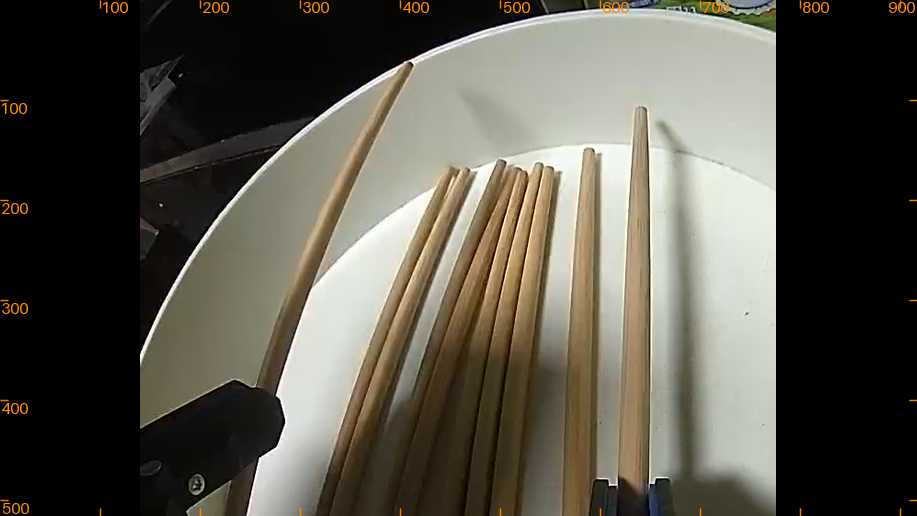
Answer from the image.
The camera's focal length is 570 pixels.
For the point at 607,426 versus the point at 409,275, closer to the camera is the point at 607,426.
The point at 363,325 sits 9.0 inches from the camera.
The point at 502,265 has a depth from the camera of 7.9 inches.
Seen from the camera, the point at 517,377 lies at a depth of 6.8 inches.
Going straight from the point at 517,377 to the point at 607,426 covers 1.3 inches.
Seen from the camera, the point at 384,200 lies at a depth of 9.9 inches.
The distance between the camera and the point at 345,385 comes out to 8.5 inches.
